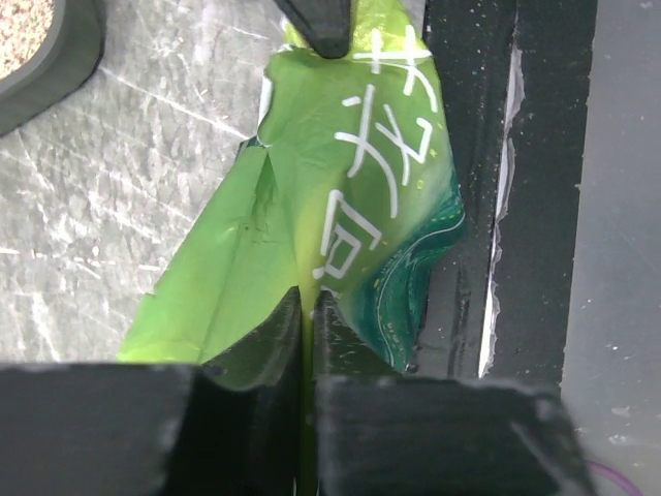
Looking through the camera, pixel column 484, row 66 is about 29.0 cm away.
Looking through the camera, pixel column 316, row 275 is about 12.8 cm away.
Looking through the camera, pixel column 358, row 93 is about 15.0 cm away.
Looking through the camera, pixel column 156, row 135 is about 33.2 cm away.
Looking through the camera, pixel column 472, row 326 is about 29.3 cm away.
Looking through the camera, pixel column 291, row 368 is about 8.4 cm away.
